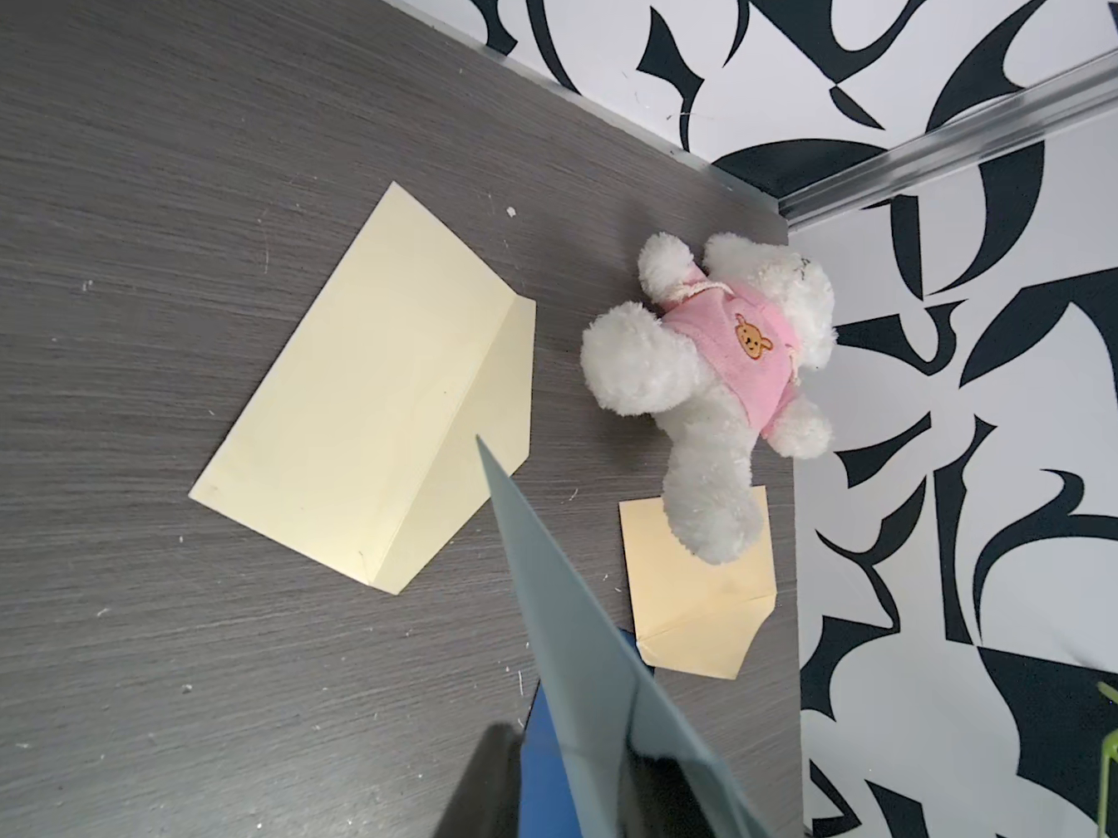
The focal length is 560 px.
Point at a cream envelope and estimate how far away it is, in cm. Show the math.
Position in the image: (344, 468)
Endpoints: (305, 555), (490, 270)
Size in pixels = sqrt((490 - 305)^2 + (555 - 270)^2) = 340 px
Physical size: about 21.8 cm
Distance from the camera = focal length * physical size / size in pixels = 560 * 21.8 / 340 = 35.9 cm
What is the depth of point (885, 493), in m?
0.638
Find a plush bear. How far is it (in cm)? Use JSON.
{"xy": [705, 367], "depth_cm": 43.8}
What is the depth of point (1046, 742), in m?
0.515
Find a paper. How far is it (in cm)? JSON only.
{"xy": [632, 717], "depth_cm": 8.3}
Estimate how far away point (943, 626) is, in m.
0.587
